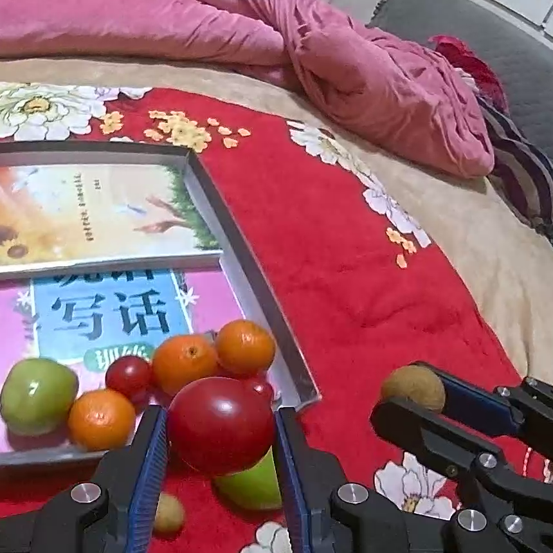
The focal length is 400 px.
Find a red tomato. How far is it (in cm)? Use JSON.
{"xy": [219, 422], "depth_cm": 10.8}
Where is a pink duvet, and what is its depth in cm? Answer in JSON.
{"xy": [248, 18], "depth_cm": 68.1}
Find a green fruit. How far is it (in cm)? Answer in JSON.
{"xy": [37, 396], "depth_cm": 19.1}
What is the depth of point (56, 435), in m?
0.213
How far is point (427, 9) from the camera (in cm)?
135.4
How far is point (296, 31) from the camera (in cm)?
66.3
